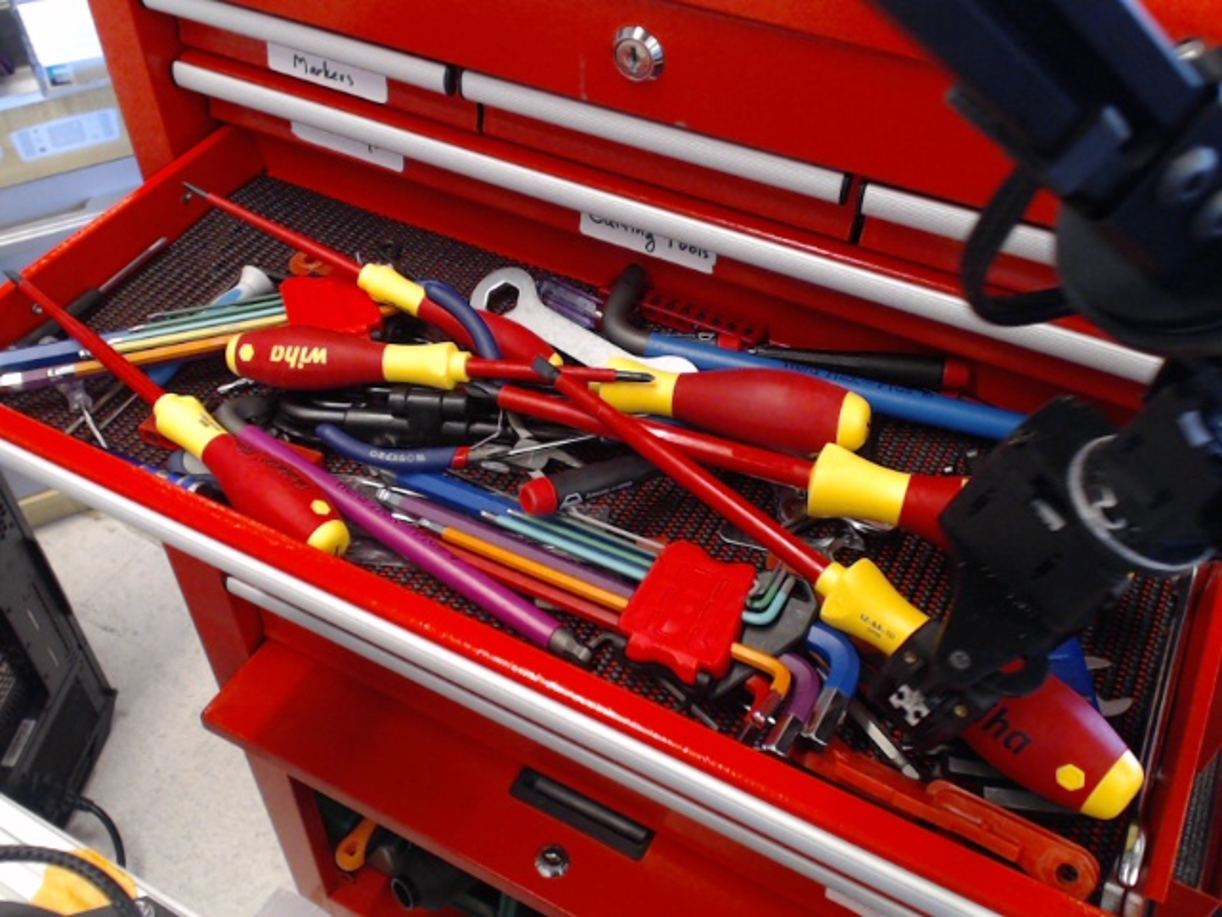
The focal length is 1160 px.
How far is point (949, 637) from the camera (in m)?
0.32
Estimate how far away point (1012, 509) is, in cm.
31.7
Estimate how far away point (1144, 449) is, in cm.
28.6
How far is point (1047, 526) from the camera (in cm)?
31.1
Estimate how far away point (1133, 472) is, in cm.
29.0
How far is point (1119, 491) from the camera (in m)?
0.29
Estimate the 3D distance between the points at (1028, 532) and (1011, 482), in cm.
1.5
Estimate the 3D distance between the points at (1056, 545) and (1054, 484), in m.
0.02
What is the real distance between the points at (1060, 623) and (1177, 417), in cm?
7.5
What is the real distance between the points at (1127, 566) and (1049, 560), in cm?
2.3
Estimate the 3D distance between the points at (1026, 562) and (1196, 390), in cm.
7.0
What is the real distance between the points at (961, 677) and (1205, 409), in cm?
9.1
